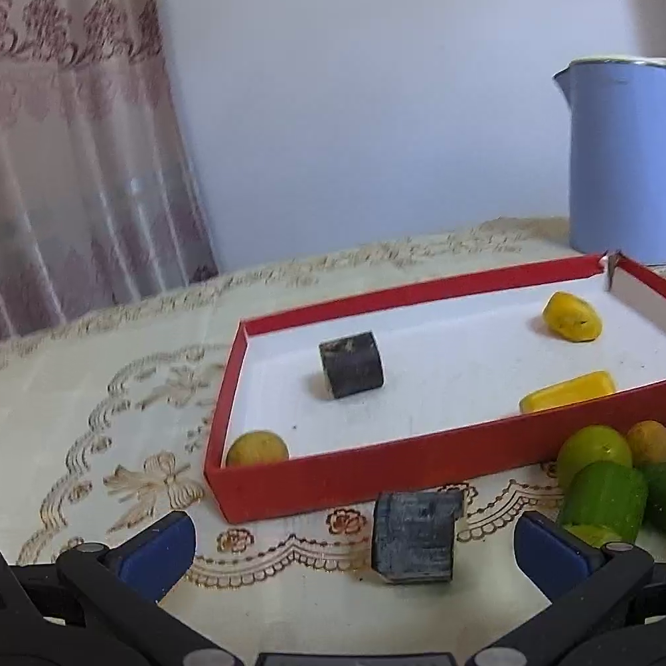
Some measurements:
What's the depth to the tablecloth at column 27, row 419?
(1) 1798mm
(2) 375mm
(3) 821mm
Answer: (2) 375mm
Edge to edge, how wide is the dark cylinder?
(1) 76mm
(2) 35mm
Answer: (2) 35mm
